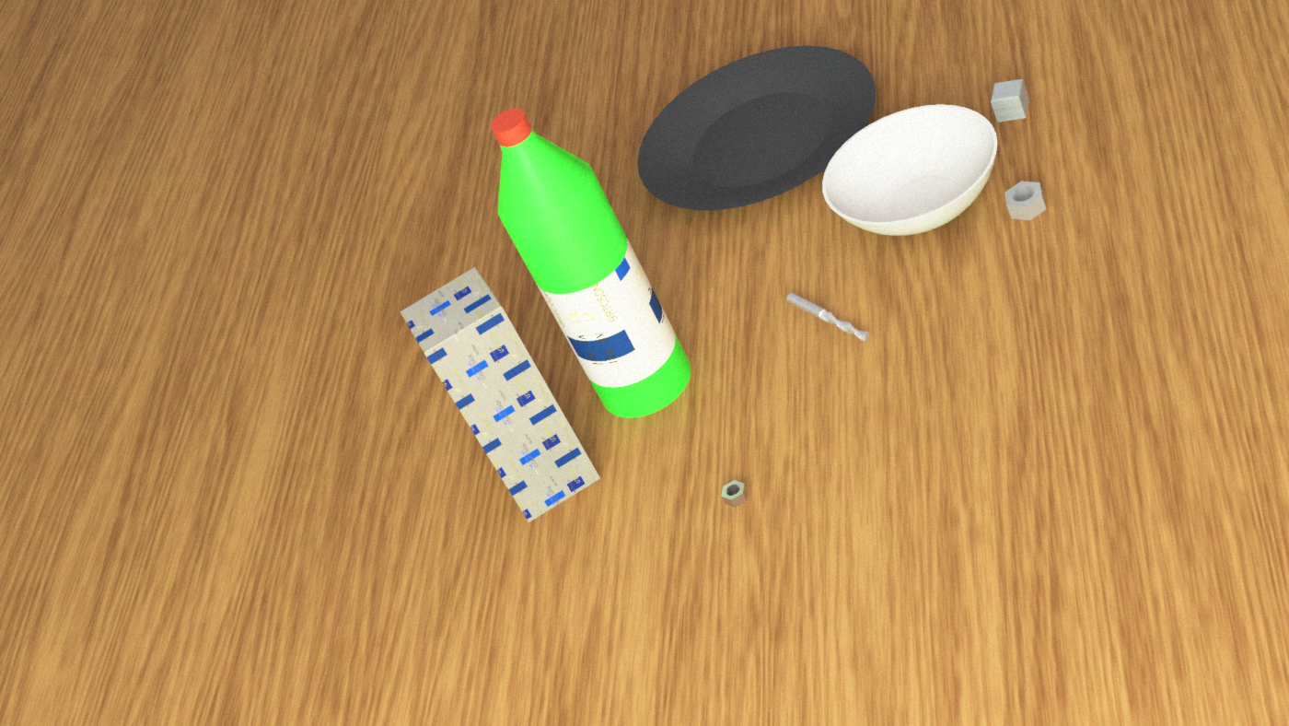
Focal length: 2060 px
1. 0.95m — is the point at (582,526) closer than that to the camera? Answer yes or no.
no
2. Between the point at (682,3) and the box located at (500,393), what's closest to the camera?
the box located at (500,393)
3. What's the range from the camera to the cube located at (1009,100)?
1.94m
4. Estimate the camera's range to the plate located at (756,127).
2.10m
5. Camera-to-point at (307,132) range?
2.44m
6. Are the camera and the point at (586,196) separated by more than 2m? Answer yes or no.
no
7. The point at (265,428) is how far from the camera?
2.05m
